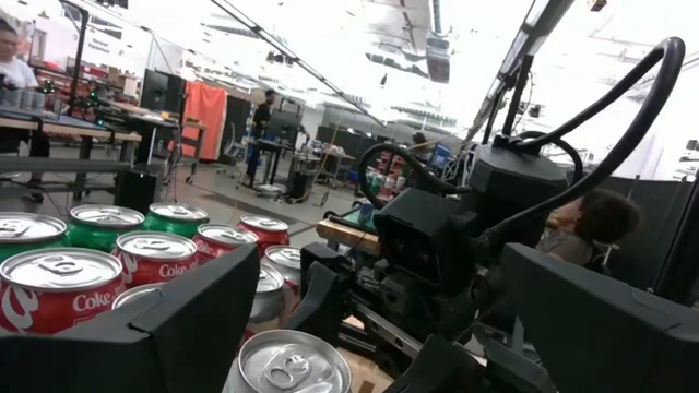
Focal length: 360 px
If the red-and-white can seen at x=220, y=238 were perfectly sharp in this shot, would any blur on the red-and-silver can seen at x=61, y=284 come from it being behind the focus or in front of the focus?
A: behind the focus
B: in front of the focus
B
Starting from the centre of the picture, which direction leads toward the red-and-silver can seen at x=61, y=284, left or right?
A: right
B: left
B
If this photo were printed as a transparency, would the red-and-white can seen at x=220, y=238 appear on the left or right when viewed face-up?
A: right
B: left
B
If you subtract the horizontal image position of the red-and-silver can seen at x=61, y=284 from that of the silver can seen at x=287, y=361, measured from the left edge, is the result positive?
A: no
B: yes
B
